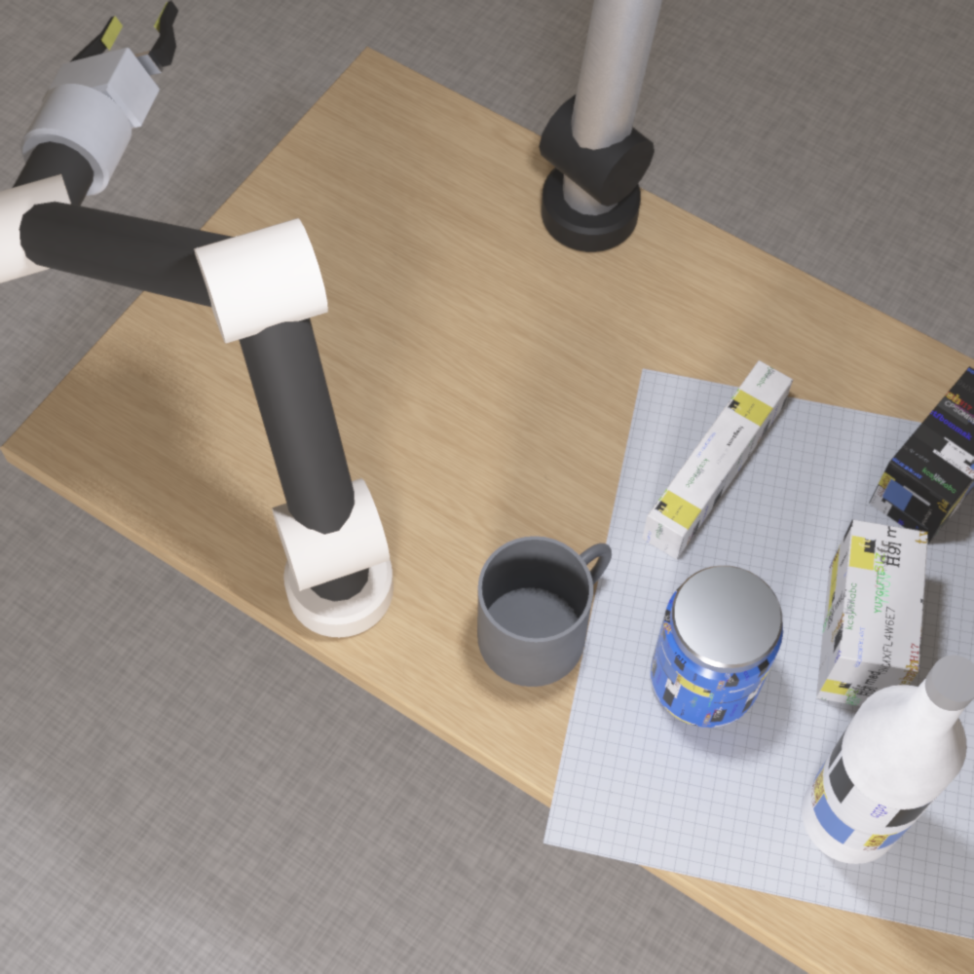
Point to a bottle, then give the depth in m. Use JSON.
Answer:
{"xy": [890, 764], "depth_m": 1.032}

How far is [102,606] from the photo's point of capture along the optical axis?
2017 mm

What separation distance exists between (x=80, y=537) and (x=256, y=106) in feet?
2.451

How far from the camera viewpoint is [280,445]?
1.132 m

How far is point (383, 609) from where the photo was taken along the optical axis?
1.283 meters

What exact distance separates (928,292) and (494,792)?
959 mm

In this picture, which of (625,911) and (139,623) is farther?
(139,623)

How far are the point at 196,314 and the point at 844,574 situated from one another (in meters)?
0.621

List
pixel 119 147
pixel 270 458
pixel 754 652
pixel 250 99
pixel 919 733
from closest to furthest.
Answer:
1. pixel 919 733
2. pixel 754 652
3. pixel 119 147
4. pixel 270 458
5. pixel 250 99

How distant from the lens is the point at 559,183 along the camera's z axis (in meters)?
1.459

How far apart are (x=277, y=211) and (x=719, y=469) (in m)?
0.493

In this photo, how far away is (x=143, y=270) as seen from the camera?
1107mm

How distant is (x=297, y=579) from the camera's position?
118.5 cm

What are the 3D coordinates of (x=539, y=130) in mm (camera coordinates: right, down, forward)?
(79, -538, 2380)

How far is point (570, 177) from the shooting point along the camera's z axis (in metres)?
1.402

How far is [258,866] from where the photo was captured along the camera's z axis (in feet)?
6.122

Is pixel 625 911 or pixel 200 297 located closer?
pixel 200 297

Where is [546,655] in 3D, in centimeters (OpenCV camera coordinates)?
(4.6, 12.9, 121.1)
